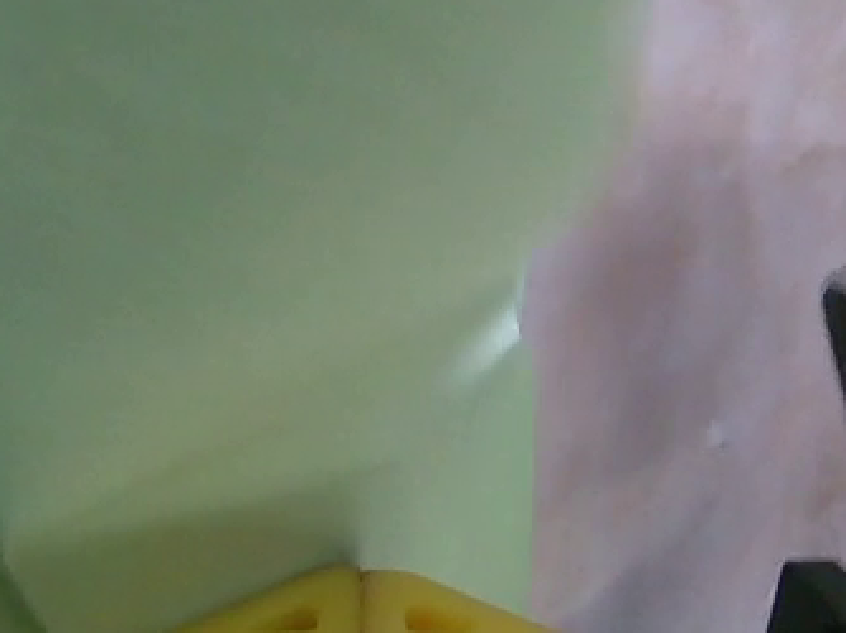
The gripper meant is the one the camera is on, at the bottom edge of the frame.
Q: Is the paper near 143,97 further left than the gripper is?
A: Yes
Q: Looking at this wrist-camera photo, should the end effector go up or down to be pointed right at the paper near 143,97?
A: Up
